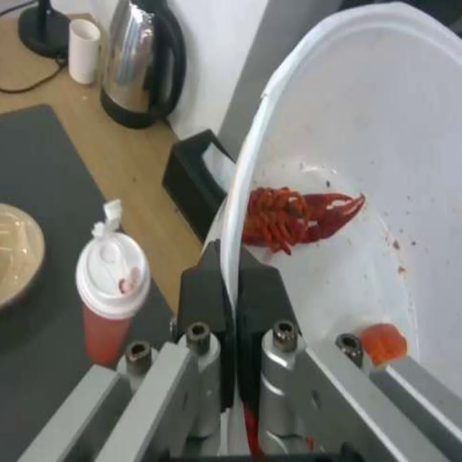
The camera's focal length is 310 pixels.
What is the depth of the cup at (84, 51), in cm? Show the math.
True size ~ 7.3 cm
Edge pixels: (68, 51), (98, 52)
Size in pixels = sqrt((98 - 68)**2 + (52 - 51)**2) = 30 px
Distance = focal length * true size / size in pixels = 310 * 7.3 / 30 = 75.4 cm
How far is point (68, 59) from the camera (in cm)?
77.6
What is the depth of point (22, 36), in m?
0.785
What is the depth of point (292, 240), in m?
0.187
